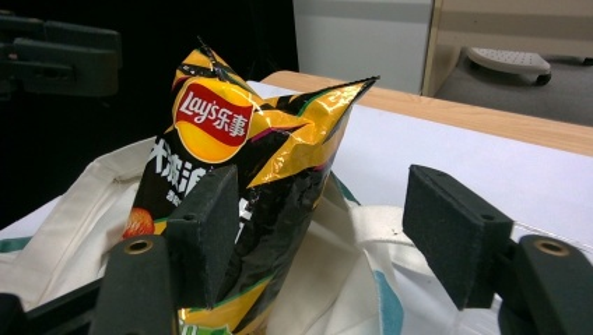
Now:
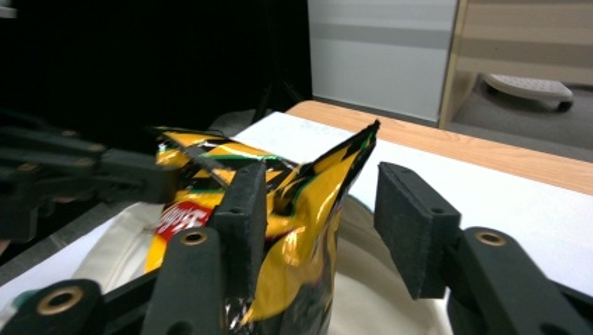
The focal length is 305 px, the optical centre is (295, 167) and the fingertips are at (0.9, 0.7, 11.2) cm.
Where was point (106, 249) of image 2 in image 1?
[79, 195]
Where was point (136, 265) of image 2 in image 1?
[106, 213]
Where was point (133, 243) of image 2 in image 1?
[104, 193]
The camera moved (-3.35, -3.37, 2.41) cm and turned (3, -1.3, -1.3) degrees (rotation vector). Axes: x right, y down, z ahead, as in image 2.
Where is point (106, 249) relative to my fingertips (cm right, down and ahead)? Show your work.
In image 1: (79, 195)
Lens distortion: small
Without the rotation = (79, 195) rotated by (-3, 1.3, 1.3) degrees = (87, 206)
Disparity in y = 206 - 249 = -43 px
Pixels from centre = 206 - 167 = 39 px
Depth = (focal length * move down - pixels from centre * move ahead) / disparity = (305 * (-3.37) - 39 * 2.41) / (-43) = (-1027.85 - 93.99) / (-43) = -1121.84 / (-43) = 26.1 cm
Right of the camera: about -16.4 cm
Down from the camera: about 7.1 cm
From the fingertips = (right, down, depth) - fingertips = (-16.4, 7.1, 26.1) - (0.9, 0.7, 11.2) = (-17.3, 6.4, 14.9) cm
Between the fingers? no
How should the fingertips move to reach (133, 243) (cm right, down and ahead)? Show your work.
In image 1: (104, 193)
Lens distortion: small
Without the rotation = (104, 193) rotated by (-3, 1.3, 1.3) degrees = (112, 204)
Disparity in y = 204 - 243 = -39 px
Pixels from centre = 204 - 167 = 37 px
Depth = (focal length * move down - pixels from centre * move ahead) / disparity = (305 * (-3.37) - 37 * 2.41) / (-39) = (-1027.85 - 89.17) / (-39) = -1117.02 / (-39) = 28.6 cm
Right of the camera: about -15.3 cm
Down from the camera: about 7.3 cm
From the fingertips = (right, down, depth) - fingertips = (-15.3, 7.3, 28.6) - (0.9, 0.7, 11.2) = (-16.2, 6.6, 17.4) cm
Between the fingers? no
